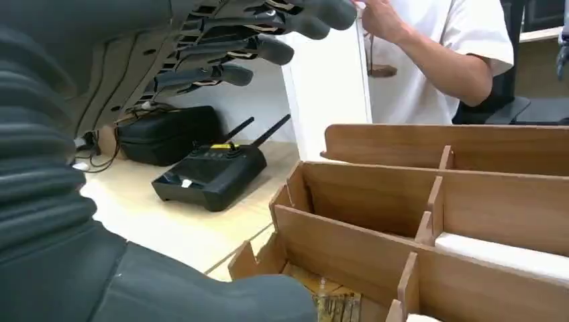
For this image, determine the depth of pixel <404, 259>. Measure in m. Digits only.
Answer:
0.150
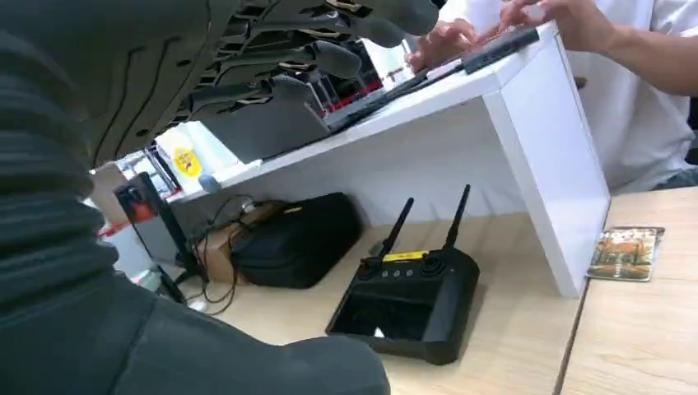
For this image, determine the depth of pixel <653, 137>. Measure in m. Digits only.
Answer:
0.582
